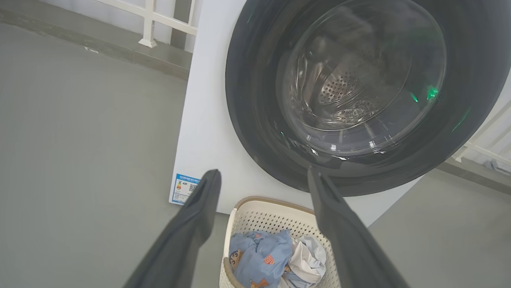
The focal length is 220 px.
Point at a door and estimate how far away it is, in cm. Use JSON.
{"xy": [253, 90], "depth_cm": 37.2}
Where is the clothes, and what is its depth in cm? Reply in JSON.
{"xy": [274, 262], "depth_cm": 44.8}
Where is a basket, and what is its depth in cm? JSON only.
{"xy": [270, 201], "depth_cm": 55.0}
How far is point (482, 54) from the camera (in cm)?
34.0
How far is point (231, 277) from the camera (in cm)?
37.3
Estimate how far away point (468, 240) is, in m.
0.93
